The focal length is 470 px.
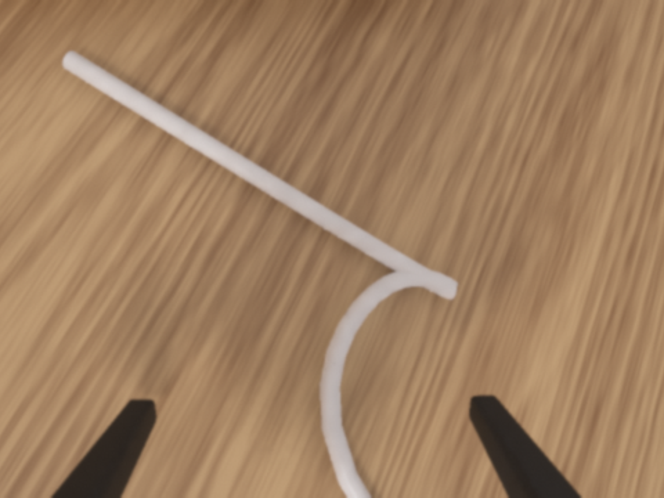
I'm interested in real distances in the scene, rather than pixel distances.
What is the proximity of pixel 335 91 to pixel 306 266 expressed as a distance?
66 mm

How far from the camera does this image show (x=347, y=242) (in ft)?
0.528

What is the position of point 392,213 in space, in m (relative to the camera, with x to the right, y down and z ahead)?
(0.021, -0.012, 0.168)

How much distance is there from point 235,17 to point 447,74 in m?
0.083

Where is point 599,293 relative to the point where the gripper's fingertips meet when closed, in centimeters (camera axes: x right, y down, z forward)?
(10.5, -2.6, 5.4)

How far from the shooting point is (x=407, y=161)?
0.174 metres

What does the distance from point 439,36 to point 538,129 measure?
0.054 metres

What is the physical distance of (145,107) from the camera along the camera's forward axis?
14.7 centimetres

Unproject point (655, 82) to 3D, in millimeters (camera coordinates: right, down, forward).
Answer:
(140, -73, 213)

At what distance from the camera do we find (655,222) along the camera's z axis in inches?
7.73

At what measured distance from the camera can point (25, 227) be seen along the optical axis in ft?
0.447

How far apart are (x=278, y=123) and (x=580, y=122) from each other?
0.408 feet

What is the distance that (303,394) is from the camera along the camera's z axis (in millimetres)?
147

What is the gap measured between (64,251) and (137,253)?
0.068ft

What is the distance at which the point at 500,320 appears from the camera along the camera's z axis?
16.9 centimetres

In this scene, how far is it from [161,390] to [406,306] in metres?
0.082

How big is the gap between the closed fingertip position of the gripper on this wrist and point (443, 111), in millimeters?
120

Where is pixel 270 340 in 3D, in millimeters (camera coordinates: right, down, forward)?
(-19, 29, 147)

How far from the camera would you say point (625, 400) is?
17.5cm

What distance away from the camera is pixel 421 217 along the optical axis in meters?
0.170
